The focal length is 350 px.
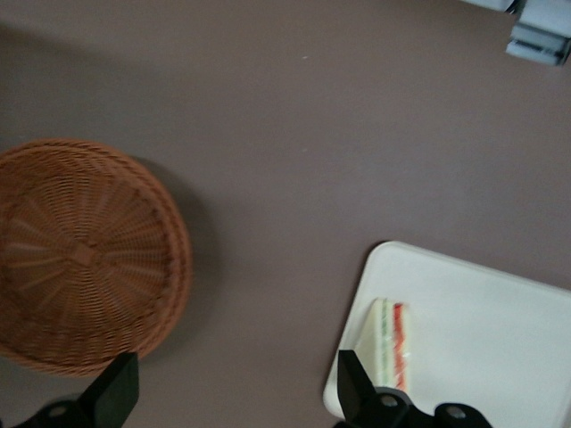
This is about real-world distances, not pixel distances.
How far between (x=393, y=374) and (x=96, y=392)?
0.385m

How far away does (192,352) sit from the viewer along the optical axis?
1.582ft

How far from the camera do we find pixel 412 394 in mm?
500

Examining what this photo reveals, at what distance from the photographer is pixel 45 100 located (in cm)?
44.6

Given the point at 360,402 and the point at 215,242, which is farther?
the point at 215,242

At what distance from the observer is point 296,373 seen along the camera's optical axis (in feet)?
1.613

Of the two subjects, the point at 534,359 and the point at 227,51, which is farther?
the point at 534,359

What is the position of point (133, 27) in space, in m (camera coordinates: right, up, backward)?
(-0.199, 0.247, -0.443)

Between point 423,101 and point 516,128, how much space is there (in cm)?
13.5

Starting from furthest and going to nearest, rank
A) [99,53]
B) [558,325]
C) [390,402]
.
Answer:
[558,325], [99,53], [390,402]

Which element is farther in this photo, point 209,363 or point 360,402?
point 209,363

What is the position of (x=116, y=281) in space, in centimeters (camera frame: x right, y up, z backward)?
(-23.0, -8.4, -46.1)

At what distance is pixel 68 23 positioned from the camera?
440mm

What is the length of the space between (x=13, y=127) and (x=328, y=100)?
16.26 inches

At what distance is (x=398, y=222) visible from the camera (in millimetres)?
477

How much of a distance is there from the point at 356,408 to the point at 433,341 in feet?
1.434

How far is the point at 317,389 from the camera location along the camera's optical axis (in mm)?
495

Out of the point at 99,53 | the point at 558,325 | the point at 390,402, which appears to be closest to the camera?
the point at 390,402

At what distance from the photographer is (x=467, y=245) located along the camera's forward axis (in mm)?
483

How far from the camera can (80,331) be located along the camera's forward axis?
460 mm

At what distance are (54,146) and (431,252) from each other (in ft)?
1.636

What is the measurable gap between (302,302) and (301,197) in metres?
0.147

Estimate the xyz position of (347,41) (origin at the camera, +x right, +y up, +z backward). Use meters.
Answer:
(0.078, 0.234, -0.454)
